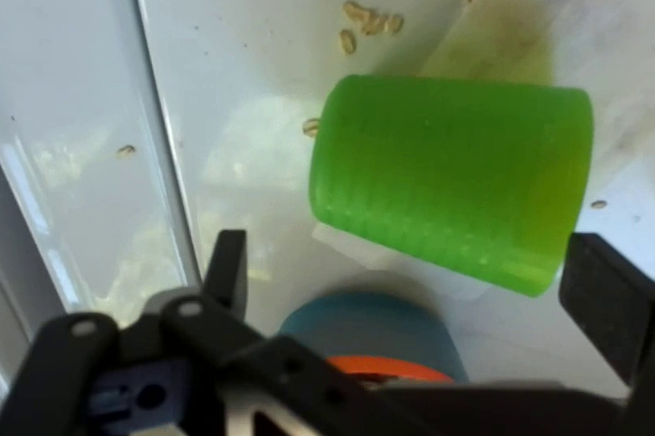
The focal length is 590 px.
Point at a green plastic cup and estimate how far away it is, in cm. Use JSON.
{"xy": [452, 156], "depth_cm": 18.1}
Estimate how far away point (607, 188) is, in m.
0.256
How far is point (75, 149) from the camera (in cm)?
28.0
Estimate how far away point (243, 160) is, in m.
0.270
